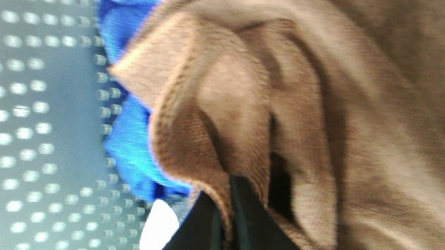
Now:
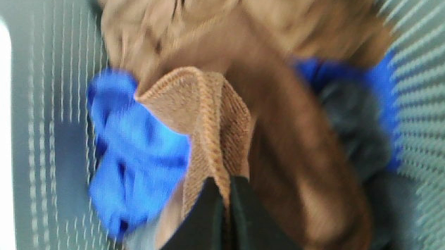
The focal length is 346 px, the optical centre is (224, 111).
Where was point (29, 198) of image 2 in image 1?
[4, 173]
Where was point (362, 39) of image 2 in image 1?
out of view
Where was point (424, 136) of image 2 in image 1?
out of view
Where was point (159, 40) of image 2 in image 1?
out of view
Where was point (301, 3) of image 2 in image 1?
out of view
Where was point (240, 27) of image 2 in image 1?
out of view
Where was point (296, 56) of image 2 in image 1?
out of view
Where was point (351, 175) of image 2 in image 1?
out of view
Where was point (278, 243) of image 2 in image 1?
on the gripper
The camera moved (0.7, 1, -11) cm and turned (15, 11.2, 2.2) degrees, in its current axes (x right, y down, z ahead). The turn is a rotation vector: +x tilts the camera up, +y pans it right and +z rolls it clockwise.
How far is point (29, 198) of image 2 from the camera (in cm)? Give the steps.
In image 1: (4, 173)
Lens distortion: small
Without the rotation = (4, 173) rotated by (-15, -11.2, -2.2) degrees = (-132, 308)
Disparity in x = -132 - 29 = -161 px
Pixels from centre = -132 - 224 = -356 px
Depth = (focal length · move right - pixels from centre · move ahead) / disparity = (346 · 0.7 - (-356) · (-11)) / (-161) = (242.2 - 3916) / (-161) = -3673.8 / (-161) = 22.8 cm
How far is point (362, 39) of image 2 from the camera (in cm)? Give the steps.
In image 1: out of view, so can't triangulate
Estimated depth ≈ 25.7 cm
